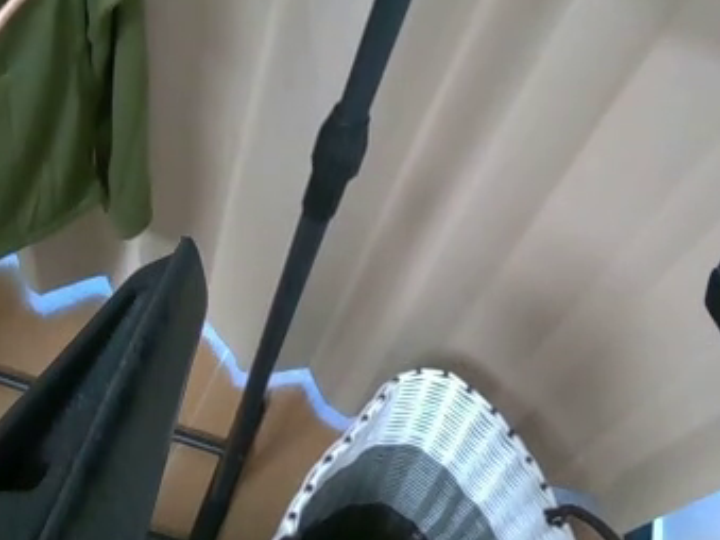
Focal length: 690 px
camera depth of point x=7, y=345 (centimeters): 107.4
range to point x=292, y=373 (centimeters): 118.3
distance from camera to point x=546, y=445 (centimeters): 115.1
3D dist point x=546, y=445 to point x=292, y=373 (centimeters): 45.3
point x=230, y=536 camera depth (centimeters): 100.9
point x=30, y=273 distance from lens (centimeters): 112.3
lens-to-point x=158, y=232 distance (centimeters): 101.6
